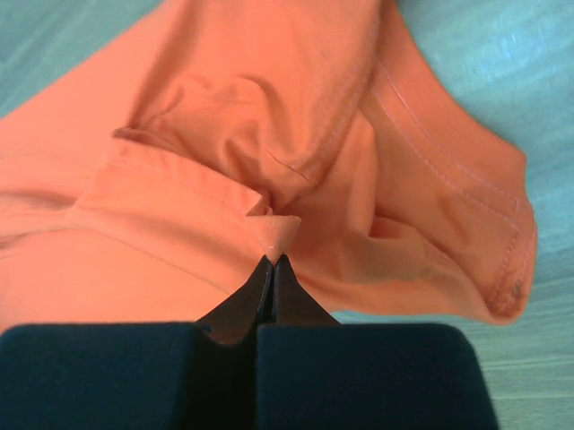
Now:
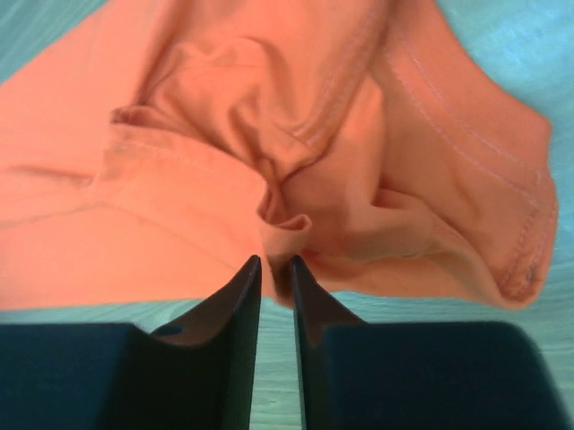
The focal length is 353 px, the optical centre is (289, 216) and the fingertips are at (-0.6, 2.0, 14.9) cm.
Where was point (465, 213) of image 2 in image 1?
[454, 237]
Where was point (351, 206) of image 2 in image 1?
[347, 232]
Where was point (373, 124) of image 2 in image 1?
[366, 157]
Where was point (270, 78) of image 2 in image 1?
[268, 115]
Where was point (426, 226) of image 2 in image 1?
[418, 249]
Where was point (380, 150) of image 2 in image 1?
[373, 180]
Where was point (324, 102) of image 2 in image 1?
[319, 138]
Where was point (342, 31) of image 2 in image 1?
[332, 75]
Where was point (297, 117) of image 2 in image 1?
[294, 151]
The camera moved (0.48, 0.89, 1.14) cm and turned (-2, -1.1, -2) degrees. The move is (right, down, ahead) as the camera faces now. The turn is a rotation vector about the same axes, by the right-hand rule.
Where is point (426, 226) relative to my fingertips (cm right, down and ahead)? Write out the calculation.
Match in image 1: (418, 249)
Lens distortion: too large to triangulate
Estimated depth ≈ 13.6 cm
Right of the camera = (x - centre x) × depth / focal length = (426 - 289) × 13.6 / 353 = 5.3 cm
Down from the camera = (y - centre y) × depth / focal length = (226 - 216) × 13.6 / 353 = 0.4 cm
Offset = (right, down, depth) - fingertips = (5.3, 0.4, 13.6) - (-0.6, 2.0, 14.9) = (5.9, -1.6, -1.3) cm
Between the fingers? no
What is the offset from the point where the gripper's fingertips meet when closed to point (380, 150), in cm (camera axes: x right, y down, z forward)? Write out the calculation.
Match in image 1: (373, 180)
Lens distortion: small, but the point shifts too little to triangulate reliably
Estimated depth ≈ 15.3 cm
Right of the camera = (x - centre x) × depth / focal length = (380 - 289) × 15.3 / 353 = 3.9 cm
Down from the camera = (y - centre y) × depth / focal length = (150 - 216) × 15.3 / 353 = -2.9 cm
Offset = (right, down, depth) - fingertips = (3.9, -2.9, 15.3) - (-0.6, 2.0, 14.9) = (4.5, -4.9, 0.4) cm
Between the fingers? no
